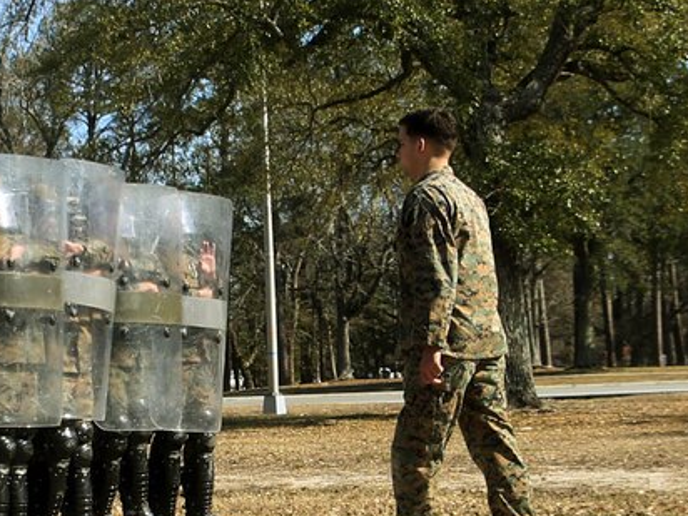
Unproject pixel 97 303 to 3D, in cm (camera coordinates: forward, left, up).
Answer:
(1067, 153, -28)

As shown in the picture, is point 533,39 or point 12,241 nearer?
point 12,241

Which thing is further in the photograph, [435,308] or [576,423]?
[576,423]

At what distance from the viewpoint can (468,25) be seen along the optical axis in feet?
87.9

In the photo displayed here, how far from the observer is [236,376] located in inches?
2961

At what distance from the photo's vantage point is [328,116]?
29.2 m

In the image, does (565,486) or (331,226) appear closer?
(565,486)

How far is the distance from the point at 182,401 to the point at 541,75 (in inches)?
669

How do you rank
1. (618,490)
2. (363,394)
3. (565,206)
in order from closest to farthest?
(618,490) → (565,206) → (363,394)

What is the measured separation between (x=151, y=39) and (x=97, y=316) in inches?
628

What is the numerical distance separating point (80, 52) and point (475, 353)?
64.4 ft

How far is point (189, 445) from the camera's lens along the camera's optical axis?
39.3 ft

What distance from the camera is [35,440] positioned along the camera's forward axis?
10.4m

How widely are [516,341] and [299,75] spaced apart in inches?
233

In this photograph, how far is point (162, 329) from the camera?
1137cm

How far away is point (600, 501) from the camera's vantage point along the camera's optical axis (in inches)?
541

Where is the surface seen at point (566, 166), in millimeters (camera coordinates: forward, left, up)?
(26372, -3319, 1365)

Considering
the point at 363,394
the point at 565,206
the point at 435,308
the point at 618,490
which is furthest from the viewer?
the point at 363,394

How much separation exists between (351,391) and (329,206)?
53.7 ft

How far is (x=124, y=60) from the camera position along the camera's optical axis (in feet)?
86.4

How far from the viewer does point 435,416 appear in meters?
8.18

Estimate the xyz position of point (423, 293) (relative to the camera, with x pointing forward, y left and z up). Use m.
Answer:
(8.23, -0.37, -0.17)

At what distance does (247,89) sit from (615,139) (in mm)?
9682
